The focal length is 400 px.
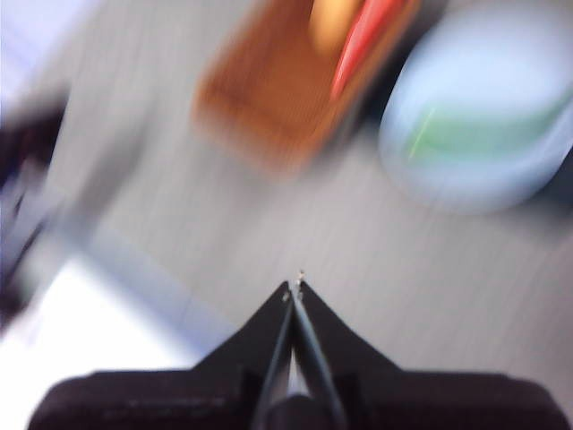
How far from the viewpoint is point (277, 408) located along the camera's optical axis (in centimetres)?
8.0

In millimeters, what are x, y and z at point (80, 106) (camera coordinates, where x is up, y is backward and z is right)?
(184, -694, -365)

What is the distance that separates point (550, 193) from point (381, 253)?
0.596 feet

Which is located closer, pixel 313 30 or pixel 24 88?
pixel 313 30

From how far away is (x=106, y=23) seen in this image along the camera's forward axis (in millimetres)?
753

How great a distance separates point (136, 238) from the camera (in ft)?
1.818

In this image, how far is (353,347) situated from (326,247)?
1.260ft

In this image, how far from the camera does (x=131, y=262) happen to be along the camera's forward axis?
0.541 meters

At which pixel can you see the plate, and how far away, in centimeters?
(466,63), 48.6 centimeters

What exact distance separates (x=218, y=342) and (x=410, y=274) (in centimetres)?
22.8

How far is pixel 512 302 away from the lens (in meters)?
0.395

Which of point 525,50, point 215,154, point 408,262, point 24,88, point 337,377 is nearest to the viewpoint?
point 337,377

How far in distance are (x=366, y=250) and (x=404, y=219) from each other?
0.180ft

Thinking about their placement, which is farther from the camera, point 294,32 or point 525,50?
point 294,32

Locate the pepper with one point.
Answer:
[479, 136]

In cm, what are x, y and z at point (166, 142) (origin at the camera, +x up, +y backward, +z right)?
(10.6, -60.7, -19.0)

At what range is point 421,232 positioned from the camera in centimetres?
44.6

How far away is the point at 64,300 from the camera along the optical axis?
0.546m

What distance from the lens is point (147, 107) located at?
64.6 centimetres
